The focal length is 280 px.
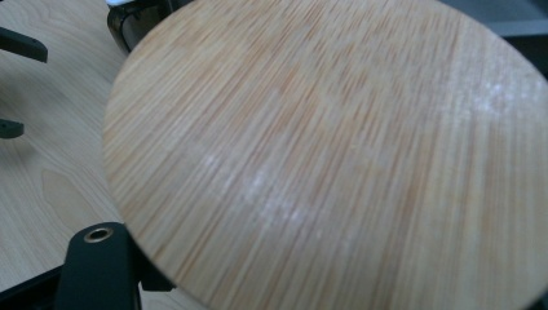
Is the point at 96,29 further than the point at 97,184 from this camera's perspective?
Yes

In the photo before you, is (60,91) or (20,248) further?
(60,91)

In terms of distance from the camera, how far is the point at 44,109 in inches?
10.86

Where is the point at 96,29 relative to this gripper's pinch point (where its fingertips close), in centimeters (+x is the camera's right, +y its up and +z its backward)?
(-23.2, 16.5, -23.8)

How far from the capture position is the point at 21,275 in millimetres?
185

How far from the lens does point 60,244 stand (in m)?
0.196

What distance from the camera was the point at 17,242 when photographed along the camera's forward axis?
197mm

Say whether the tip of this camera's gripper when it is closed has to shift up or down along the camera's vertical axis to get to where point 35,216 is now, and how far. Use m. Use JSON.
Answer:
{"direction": "down", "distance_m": 0.039}

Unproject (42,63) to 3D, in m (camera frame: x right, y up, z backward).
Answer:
(-0.262, 0.103, -0.315)

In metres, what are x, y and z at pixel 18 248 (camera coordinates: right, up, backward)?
(-0.178, -0.065, -0.195)

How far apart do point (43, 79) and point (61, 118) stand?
0.072 metres

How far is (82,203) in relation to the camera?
0.214 metres

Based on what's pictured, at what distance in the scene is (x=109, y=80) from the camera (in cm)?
29.8

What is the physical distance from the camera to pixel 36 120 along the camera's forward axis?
267 mm

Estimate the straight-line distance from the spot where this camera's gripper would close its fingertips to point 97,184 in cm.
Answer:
18.8

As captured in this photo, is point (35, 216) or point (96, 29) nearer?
point (35, 216)

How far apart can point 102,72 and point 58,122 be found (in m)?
0.073

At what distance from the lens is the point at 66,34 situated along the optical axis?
13.53 inches

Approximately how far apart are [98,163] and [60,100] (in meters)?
0.105

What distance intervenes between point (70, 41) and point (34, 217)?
234 millimetres

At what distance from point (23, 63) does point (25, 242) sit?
8.98 inches

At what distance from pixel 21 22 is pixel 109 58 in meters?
0.147

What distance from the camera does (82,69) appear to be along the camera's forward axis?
1.017 ft

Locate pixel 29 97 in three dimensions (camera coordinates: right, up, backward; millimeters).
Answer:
(-250, 59, -285)
